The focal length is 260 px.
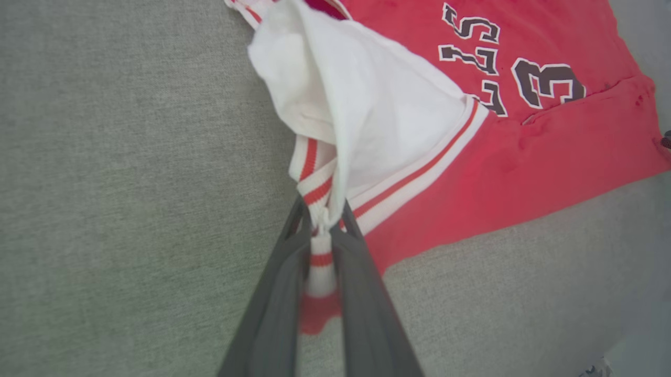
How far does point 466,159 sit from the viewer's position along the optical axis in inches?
6.79

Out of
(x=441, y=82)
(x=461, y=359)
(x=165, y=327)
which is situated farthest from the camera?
(x=461, y=359)

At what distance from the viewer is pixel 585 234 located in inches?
8.51

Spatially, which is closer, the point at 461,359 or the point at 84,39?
the point at 84,39

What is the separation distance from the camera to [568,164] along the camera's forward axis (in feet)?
0.696

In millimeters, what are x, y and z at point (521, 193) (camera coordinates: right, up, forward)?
(143, -10, 194)

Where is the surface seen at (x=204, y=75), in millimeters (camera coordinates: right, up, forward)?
(-75, 61, 147)

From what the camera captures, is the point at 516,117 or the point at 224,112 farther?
the point at 516,117

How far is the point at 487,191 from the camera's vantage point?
0.605 feet

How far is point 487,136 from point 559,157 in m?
0.085

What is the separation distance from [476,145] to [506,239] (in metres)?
0.075

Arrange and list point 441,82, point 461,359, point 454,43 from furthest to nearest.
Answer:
1. point 454,43
2. point 461,359
3. point 441,82

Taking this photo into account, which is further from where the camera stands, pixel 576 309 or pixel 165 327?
pixel 576 309

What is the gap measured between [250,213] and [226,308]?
5.0 centimetres

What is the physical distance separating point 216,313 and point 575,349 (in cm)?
29.2

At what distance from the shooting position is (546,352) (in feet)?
0.650

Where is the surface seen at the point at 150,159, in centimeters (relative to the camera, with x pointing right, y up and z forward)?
(-9.7, 1.1, 13.3)

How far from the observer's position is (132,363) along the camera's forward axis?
11.8 centimetres

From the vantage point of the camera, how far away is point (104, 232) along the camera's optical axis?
12.3 centimetres

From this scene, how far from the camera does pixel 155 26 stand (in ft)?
0.478

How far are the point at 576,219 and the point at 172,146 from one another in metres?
0.309

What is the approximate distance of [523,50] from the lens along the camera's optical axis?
220 mm

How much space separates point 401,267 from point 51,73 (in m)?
0.226
